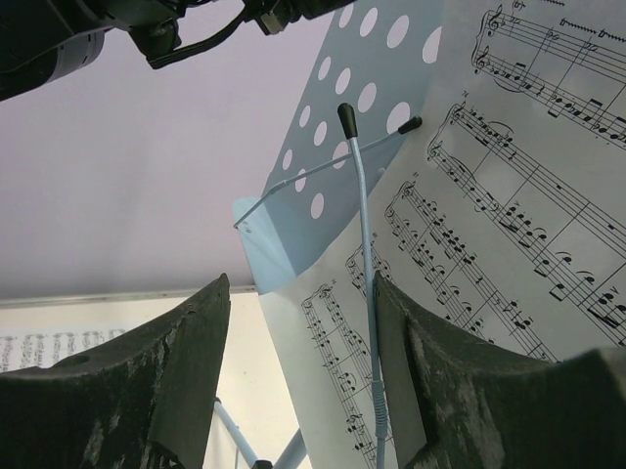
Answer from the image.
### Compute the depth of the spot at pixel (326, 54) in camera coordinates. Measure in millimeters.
approx. 321mm

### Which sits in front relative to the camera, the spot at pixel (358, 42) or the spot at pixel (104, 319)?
the spot at pixel (358, 42)

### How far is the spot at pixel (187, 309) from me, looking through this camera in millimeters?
approx. 111mm

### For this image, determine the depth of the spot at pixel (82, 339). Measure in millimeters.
approx. 690mm

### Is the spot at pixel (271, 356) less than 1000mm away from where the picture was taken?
yes

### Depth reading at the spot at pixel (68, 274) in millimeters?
approx. 766mm

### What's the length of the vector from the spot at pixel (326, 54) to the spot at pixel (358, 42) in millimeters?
approx. 51mm

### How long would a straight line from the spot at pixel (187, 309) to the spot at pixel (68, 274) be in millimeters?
approx. 802mm

